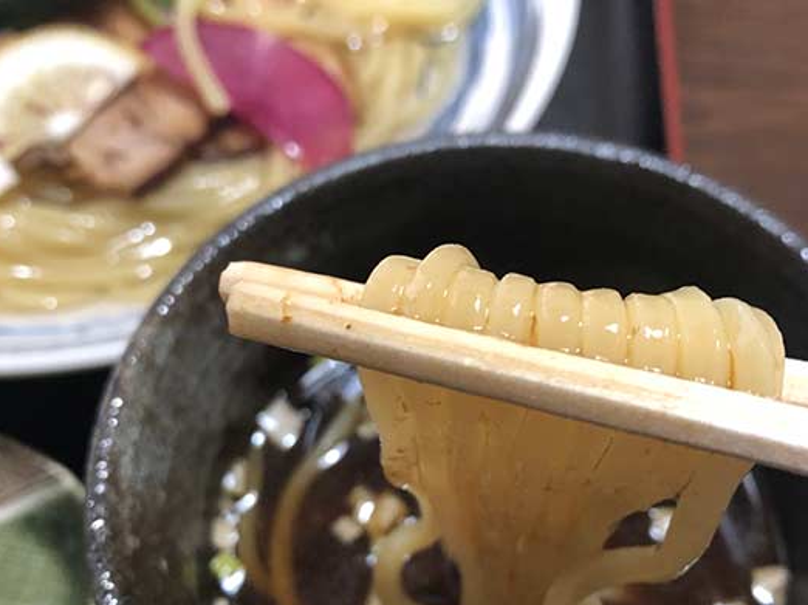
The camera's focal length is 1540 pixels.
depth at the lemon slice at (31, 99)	14.9 in
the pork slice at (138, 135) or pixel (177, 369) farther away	the pork slice at (138, 135)
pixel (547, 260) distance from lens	12.0 in
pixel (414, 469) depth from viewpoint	10.5 in
